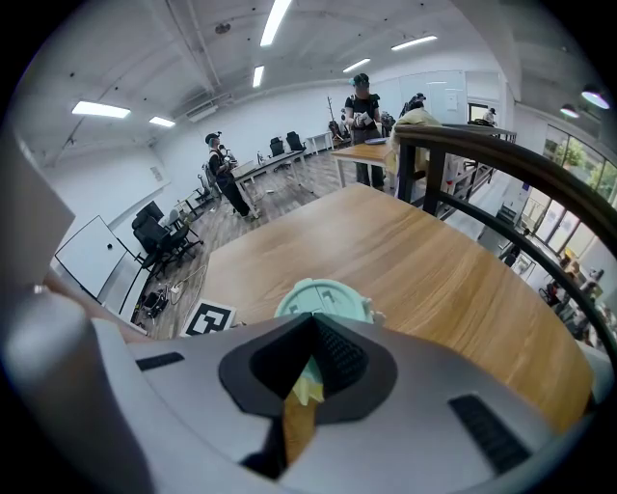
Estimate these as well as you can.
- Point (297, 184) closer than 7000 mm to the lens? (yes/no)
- Yes
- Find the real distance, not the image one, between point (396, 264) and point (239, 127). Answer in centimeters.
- 612.1 cm
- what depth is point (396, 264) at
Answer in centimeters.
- 31.9 cm
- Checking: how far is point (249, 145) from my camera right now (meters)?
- 4.367 m
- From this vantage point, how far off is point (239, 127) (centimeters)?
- 393.2 cm
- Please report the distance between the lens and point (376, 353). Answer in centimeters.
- 5.5 cm
